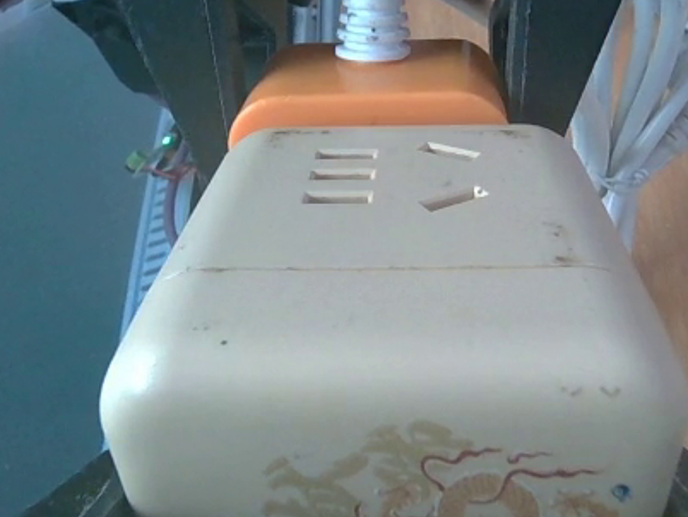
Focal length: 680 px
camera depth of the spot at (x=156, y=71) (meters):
0.12
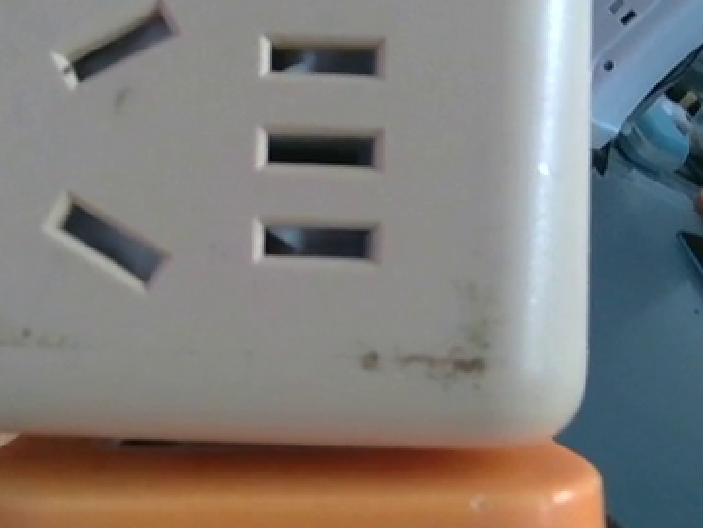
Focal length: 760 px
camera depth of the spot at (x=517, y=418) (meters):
0.06
